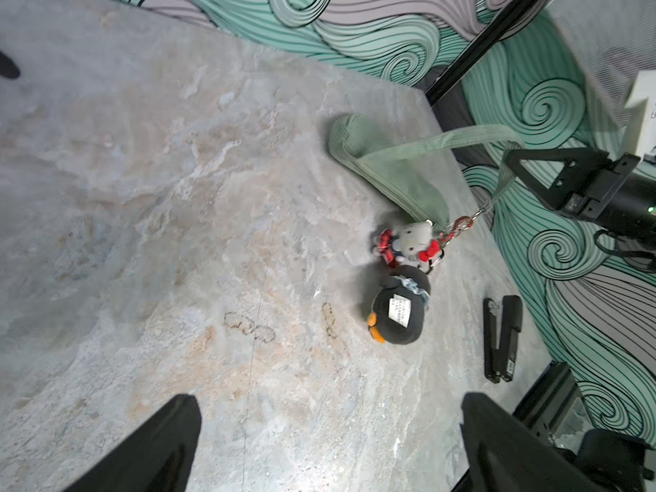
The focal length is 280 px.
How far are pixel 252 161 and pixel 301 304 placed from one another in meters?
0.196

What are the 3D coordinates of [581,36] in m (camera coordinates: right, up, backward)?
(0.458, 0.354, -0.501)

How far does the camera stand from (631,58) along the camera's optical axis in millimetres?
454

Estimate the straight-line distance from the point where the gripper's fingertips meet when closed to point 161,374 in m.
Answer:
0.220

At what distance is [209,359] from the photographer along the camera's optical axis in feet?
0.883

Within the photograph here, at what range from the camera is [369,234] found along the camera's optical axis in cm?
45.0

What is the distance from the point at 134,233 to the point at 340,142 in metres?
0.327

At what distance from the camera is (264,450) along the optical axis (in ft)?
0.869

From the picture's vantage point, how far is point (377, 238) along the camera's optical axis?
1.495 feet

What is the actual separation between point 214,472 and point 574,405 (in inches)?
28.61

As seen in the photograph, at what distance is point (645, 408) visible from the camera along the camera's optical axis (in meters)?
0.554

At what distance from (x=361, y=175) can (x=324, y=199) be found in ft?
0.314

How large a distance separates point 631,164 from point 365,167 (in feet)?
1.014

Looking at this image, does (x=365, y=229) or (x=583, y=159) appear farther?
(x=365, y=229)

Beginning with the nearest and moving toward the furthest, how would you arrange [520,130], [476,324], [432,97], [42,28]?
1. [42,28]
2. [476,324]
3. [520,130]
4. [432,97]

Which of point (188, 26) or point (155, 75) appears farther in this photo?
point (188, 26)

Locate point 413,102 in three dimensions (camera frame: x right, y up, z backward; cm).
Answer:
(21.8, 34.3, -70.8)

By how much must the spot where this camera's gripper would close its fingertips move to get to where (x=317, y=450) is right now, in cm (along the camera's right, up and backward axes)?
(-1.2, -15.2, -19.6)

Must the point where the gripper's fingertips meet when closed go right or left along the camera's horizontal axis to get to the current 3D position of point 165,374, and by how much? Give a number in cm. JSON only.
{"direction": "left", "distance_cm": 14.7}

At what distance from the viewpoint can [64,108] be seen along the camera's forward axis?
28.7cm

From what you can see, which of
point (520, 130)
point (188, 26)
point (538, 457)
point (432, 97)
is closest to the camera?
point (538, 457)

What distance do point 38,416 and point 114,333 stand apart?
2.59 inches

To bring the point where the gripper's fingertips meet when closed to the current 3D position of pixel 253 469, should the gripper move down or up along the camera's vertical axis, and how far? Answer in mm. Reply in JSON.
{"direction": "down", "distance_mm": 143}

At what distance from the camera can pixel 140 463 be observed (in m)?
0.066

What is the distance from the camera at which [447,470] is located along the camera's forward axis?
364 mm

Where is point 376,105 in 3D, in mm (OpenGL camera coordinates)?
(106, 288, -609)

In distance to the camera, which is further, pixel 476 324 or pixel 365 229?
pixel 476 324
